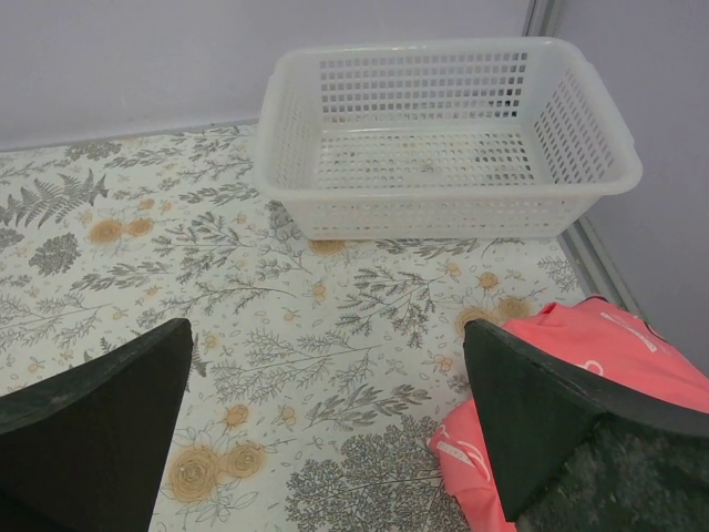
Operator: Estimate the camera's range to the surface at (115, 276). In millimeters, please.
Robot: 506 mm
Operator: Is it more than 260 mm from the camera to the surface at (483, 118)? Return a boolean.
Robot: true
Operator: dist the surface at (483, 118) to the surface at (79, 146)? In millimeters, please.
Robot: 551 mm
